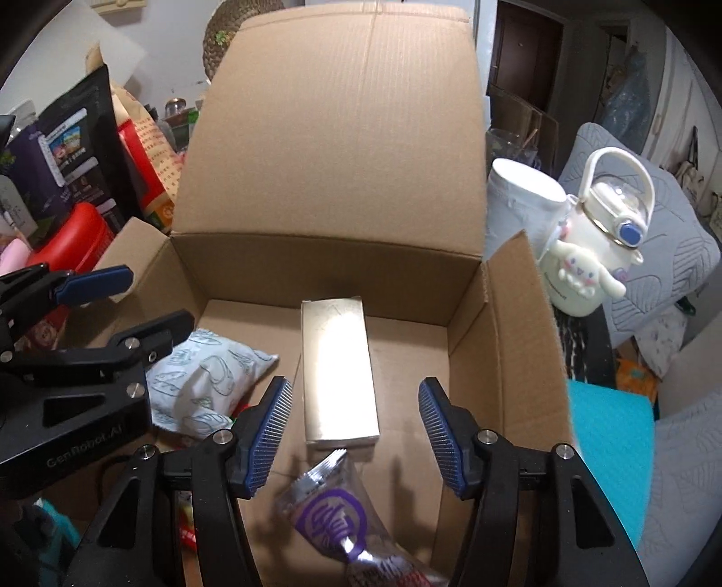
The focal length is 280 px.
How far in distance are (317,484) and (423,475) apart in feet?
0.240

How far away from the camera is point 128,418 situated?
6.4 cm

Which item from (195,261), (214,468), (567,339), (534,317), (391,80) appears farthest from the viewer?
(567,339)

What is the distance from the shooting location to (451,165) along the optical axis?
0.504ft

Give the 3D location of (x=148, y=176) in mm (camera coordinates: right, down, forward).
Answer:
(-182, -116, 173)

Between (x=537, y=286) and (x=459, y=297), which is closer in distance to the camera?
(x=537, y=286)

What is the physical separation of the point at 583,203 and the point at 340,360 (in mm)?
269

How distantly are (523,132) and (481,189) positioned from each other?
2.265 ft

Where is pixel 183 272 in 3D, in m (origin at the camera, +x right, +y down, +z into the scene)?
(-0.148, -0.031, 0.206)

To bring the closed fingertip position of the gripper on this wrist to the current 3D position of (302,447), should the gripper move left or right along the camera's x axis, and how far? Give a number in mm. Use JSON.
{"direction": "left", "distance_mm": 39}

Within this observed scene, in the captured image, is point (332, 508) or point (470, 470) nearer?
point (470, 470)

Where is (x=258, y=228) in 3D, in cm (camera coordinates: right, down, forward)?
(-6.5, -5.3, 17.2)

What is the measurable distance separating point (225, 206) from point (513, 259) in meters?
0.188

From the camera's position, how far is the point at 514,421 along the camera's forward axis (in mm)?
100

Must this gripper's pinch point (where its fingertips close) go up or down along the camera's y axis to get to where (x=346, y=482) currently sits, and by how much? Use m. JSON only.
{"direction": "down", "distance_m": 0.068}

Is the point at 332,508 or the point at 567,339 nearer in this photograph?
the point at 332,508

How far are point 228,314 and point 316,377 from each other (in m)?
0.121

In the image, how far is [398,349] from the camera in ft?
0.720

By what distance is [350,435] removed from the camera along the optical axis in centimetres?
14.9

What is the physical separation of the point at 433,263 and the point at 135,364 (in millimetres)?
171

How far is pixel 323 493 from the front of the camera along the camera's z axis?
13.9 cm

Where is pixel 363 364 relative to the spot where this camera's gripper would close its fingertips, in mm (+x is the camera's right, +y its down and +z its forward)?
(4, -1, 43)

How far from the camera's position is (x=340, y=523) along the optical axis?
0.371 feet

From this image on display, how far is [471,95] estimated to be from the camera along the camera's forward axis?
0.469 ft

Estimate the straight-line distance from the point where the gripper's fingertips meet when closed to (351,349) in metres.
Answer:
0.051

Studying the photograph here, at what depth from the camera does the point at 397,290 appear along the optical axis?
20.0 centimetres

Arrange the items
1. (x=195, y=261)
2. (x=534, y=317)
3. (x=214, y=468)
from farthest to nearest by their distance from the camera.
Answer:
(x=195, y=261)
(x=534, y=317)
(x=214, y=468)
